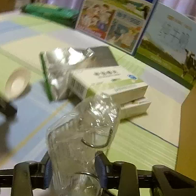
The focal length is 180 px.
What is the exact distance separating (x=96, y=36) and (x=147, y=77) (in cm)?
22.8

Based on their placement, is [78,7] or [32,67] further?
[78,7]

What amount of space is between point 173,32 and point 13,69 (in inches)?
17.70

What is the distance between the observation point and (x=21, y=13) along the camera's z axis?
58.3 cm

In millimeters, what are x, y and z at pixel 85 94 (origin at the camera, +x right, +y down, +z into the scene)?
(-17, -5, 247)

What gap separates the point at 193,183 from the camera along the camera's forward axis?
7.0cm

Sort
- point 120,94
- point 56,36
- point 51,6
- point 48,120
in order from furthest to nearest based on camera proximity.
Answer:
point 51,6 > point 56,36 > point 120,94 > point 48,120

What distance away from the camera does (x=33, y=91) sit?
271mm

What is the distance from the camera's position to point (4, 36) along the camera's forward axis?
0.40 m

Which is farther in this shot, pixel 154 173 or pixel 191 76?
pixel 191 76

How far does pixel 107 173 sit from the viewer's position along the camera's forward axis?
94 mm

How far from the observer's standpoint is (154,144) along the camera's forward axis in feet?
0.90

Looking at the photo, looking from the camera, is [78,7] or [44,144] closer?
[44,144]

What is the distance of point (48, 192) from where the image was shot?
0.498 ft

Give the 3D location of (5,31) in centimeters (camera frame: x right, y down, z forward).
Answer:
(-23.8, -18.1, 41.7)

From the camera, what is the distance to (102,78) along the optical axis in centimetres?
27.2

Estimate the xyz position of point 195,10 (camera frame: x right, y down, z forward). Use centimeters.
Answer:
(77.5, -68.4, 115.3)

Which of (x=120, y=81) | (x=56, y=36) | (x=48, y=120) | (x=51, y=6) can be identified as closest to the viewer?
(x=48, y=120)

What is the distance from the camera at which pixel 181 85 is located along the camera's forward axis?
540mm

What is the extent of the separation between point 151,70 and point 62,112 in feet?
1.22

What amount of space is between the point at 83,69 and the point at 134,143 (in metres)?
0.14

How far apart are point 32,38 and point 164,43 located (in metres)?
0.38

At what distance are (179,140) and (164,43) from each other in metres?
0.33
